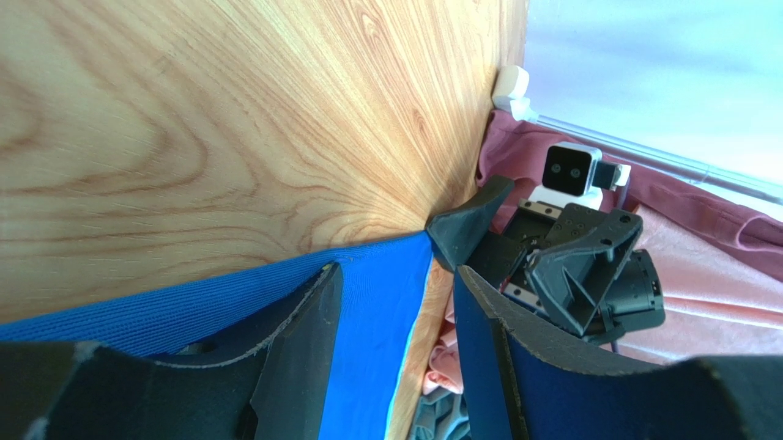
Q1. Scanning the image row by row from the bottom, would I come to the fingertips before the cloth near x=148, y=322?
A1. no

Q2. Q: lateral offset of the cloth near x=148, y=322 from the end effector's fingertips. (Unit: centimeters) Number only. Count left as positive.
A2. +4.8

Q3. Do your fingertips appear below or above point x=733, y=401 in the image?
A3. above

